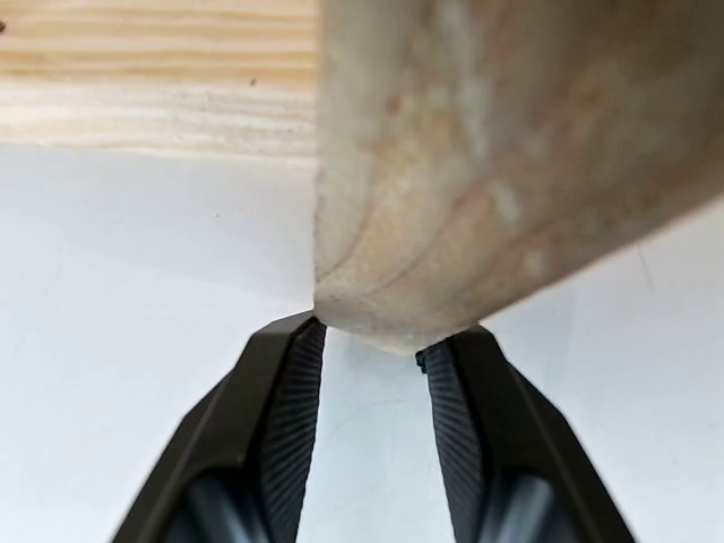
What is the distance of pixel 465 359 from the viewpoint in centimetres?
7.0

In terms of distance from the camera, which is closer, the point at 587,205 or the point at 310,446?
the point at 587,205

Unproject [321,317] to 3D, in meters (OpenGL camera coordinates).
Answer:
(-0.011, -0.005, -0.080)

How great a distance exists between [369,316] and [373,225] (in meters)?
0.020

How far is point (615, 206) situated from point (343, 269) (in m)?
0.048

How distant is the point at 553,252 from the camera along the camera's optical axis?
0.062 meters

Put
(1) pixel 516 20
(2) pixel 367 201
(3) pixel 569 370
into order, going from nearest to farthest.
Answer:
1. (1) pixel 516 20
2. (2) pixel 367 201
3. (3) pixel 569 370

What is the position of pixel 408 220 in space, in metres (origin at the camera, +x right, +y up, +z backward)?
(0.007, 0.014, -0.063)

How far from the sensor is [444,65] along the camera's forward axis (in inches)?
1.88

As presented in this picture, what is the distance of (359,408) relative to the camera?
9.7cm

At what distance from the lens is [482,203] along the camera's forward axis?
5.6cm

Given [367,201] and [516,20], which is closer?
[516,20]

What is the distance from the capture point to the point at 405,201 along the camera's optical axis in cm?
6.1

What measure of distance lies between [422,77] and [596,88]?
0.023 metres

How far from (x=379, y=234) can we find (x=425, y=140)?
0.77 inches

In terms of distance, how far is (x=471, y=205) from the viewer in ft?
0.186

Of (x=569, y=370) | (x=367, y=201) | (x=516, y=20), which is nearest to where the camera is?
(x=516, y=20)

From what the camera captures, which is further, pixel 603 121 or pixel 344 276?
pixel 344 276

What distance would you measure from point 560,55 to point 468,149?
0.015 metres

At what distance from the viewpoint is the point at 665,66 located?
0.135 feet

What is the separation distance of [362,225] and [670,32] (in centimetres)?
5.0

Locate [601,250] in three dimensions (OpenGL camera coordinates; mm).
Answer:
(42, 8, -62)

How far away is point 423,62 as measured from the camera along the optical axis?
4.9 centimetres
